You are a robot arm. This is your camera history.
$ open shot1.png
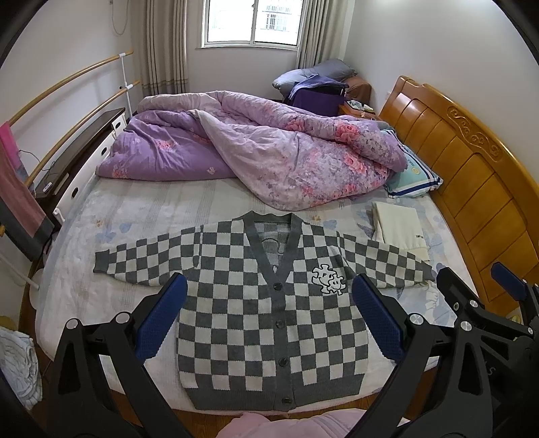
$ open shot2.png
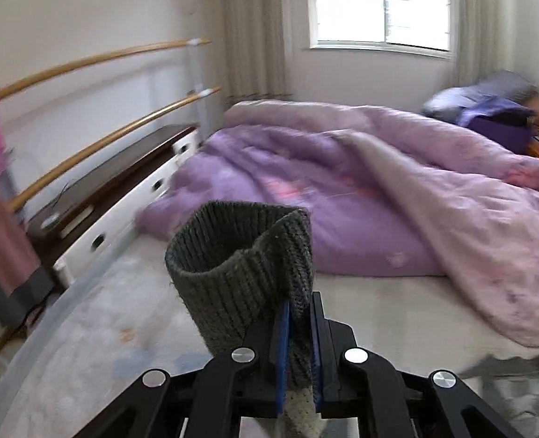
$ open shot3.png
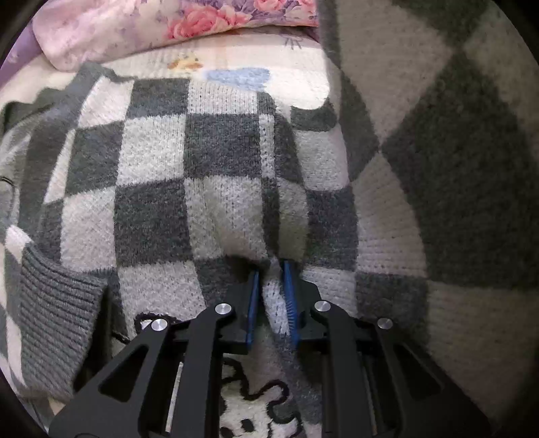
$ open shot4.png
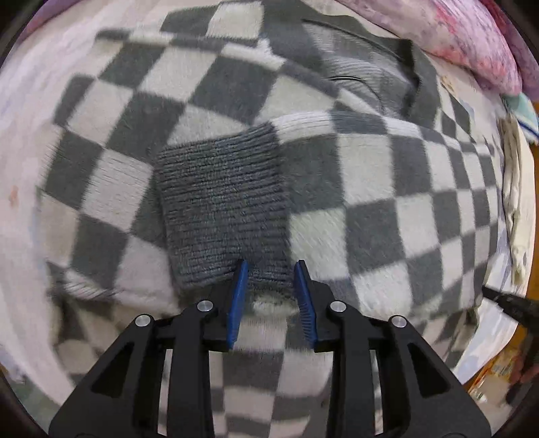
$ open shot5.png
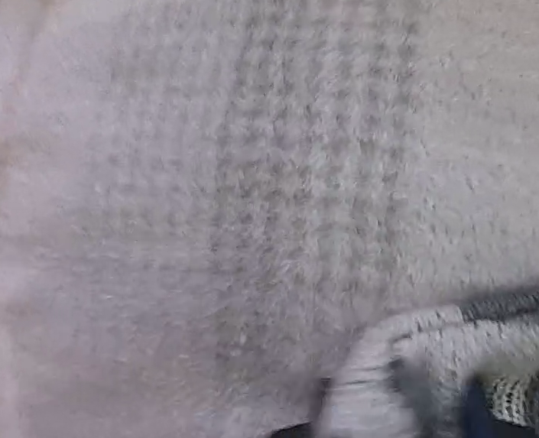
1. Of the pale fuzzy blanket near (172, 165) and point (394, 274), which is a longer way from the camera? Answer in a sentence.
Of the pale fuzzy blanket near (172, 165) and point (394, 274), the camera is farther from the pale fuzzy blanket near (172, 165).
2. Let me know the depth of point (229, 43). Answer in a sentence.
Relative to the camera, point (229, 43) sits at a depth of 5.0 inches.
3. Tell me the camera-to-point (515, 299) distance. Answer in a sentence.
Point (515, 299) lies at roughly 3.9 inches from the camera.
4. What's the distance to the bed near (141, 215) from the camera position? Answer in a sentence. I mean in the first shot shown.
Seen from the camera, the bed near (141, 215) lies at a depth of 29.5 inches.
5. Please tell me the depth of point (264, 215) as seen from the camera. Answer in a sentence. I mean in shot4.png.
The distance from the camera to point (264, 215) is 4.7 inches.
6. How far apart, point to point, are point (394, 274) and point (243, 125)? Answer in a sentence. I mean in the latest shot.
The distance from point (394, 274) to point (243, 125) is 2.1 inches.
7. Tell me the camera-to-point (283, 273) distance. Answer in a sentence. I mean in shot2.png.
The camera is separated from point (283, 273) by 4.4 inches.
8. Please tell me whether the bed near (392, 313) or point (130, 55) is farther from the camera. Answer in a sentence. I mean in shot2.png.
Between the bed near (392, 313) and point (130, 55), the greater distance from the camera belongs to point (130, 55).
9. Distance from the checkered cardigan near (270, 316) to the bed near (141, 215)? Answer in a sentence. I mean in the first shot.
The distance from the bed near (141, 215) to the checkered cardigan near (270, 316) is 25.2 inches.
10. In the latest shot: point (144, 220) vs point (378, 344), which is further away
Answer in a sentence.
For point (144, 220) versus point (378, 344), the deeper object is point (144, 220).
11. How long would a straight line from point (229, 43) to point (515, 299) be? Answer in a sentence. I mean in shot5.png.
Measured point to point, point (229, 43) and point (515, 299) are 4.0 inches apart.
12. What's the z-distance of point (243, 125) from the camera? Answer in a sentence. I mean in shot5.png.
The camera sees point (243, 125) at a depth of 4.8 inches.
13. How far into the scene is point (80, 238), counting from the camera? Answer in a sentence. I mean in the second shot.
The distance between the lens and point (80, 238) is 47.7 inches.
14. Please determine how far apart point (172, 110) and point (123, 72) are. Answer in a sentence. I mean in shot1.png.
Measured point to point, point (172, 110) and point (123, 72) are 70.8 inches apart.
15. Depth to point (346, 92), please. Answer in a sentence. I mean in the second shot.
Point (346, 92) appears at a camera distance of 104.1 inches.
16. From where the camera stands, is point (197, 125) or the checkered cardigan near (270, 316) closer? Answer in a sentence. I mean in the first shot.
Of point (197, 125) and the checkered cardigan near (270, 316), nearest the camera position is the checkered cardigan near (270, 316).
